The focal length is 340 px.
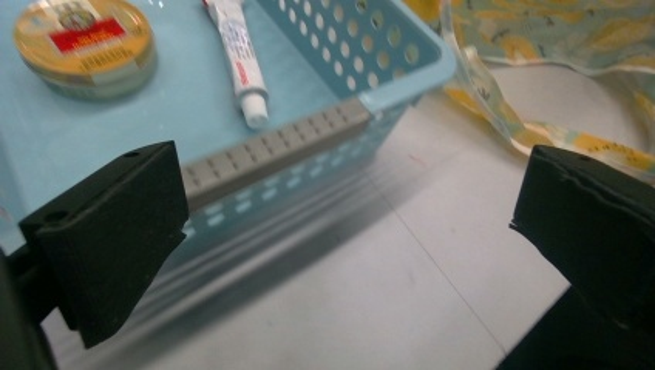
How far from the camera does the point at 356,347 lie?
167 mm

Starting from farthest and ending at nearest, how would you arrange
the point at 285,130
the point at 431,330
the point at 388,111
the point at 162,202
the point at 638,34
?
the point at 638,34 → the point at 431,330 → the point at 388,111 → the point at 285,130 → the point at 162,202

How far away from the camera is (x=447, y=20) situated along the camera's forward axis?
219 millimetres

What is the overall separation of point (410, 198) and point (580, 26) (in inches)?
11.21

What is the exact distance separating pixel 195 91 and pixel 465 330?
0.22 meters

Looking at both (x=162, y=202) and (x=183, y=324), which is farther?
(x=183, y=324)

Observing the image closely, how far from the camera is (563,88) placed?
30.7 cm

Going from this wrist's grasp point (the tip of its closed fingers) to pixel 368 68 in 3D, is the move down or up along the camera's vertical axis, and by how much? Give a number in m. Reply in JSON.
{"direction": "up", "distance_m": 0.066}

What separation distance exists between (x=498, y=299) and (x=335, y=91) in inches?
6.62

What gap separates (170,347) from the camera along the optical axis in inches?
5.97

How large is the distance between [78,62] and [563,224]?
235 millimetres

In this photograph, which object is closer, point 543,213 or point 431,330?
point 543,213

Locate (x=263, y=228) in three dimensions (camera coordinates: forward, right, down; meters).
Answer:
(0.187, -0.036, 0.024)

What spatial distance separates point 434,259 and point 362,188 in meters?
0.06

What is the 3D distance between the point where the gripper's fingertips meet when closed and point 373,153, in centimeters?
12.5

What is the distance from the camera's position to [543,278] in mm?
206

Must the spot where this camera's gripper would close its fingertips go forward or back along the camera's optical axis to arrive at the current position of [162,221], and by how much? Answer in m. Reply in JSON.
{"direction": "back", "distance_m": 0.034}

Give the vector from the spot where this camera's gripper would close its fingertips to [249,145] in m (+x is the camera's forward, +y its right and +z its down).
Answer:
(0.004, -0.031, -0.009)

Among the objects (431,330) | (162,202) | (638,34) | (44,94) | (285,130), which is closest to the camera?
(162,202)

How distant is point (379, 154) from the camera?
229 mm

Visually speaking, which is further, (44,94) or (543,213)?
(44,94)

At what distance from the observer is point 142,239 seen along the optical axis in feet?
0.22

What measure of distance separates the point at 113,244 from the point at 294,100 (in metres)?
0.18

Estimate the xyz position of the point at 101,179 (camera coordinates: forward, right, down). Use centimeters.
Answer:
(6.5, -4.4, -0.1)

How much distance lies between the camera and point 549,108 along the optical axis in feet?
0.95

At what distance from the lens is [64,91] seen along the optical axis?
0.20 m

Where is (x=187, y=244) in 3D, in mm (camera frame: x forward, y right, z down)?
(173, -72, 31)
